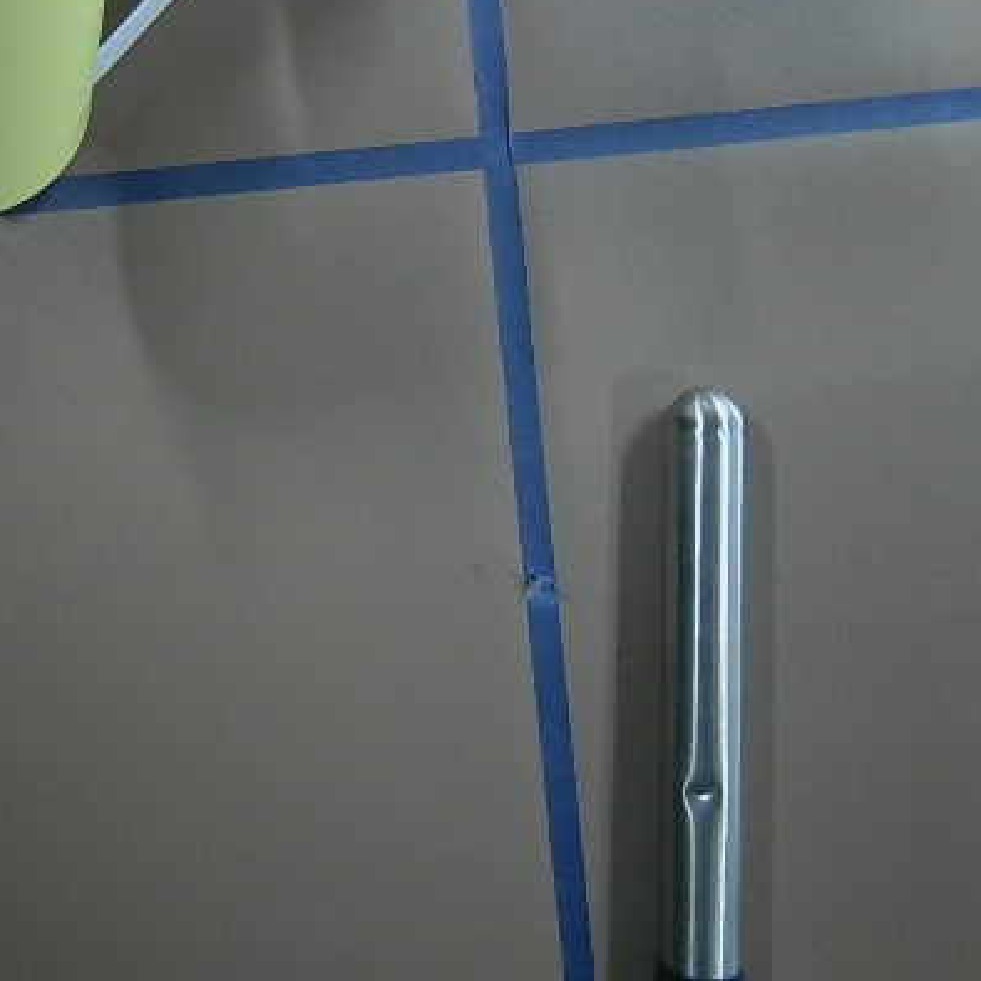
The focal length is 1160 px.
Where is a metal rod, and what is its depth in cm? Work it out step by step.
Pixel: (701, 932)
Opposite edges: (668, 685), (740, 685)
Size in the image = 740 - 668 = 72 px
True size: about 2.1 cm
Distance = focal length * true size / size in the image = 1160 * 2.1 / 72 = 33.8 cm
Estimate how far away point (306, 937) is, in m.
0.358
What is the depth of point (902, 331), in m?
0.355
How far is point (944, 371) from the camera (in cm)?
35.6
